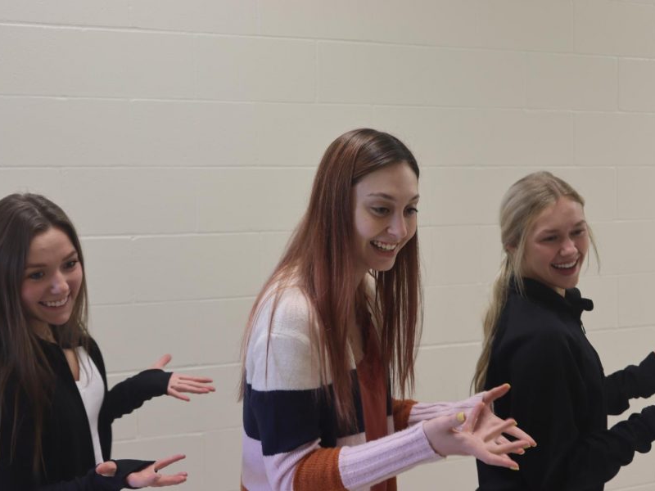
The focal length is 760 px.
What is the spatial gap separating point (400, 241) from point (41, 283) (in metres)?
0.86

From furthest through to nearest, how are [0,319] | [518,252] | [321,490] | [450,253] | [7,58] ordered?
1. [450,253]
2. [7,58]
3. [518,252]
4. [0,319]
5. [321,490]

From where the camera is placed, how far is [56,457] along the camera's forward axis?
1.75m

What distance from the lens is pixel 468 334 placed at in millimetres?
3110

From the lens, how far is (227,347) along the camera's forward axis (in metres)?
2.75

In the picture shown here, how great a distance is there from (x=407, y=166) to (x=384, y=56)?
1.43m

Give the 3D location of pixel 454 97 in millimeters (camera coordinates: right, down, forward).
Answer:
(515, -598, 3049)

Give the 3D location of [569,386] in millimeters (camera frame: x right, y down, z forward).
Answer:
(610, 356, 1900)

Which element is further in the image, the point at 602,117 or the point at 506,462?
the point at 602,117

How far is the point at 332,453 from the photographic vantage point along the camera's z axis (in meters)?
1.42

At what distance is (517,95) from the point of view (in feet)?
10.3

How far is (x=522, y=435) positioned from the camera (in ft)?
5.20

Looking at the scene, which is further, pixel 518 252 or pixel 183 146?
pixel 183 146

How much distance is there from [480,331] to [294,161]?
1.05 m

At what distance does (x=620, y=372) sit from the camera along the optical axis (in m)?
2.26

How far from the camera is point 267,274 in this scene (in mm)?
2794

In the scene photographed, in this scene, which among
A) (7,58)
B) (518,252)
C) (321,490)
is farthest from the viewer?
(7,58)

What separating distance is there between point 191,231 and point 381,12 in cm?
112

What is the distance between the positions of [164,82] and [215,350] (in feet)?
3.19

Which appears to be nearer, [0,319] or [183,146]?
[0,319]

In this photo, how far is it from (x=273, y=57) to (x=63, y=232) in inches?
47.4

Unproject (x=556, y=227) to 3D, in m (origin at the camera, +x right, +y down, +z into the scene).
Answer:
(0.63, -0.05, 2.07)

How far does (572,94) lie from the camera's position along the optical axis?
10.6 feet
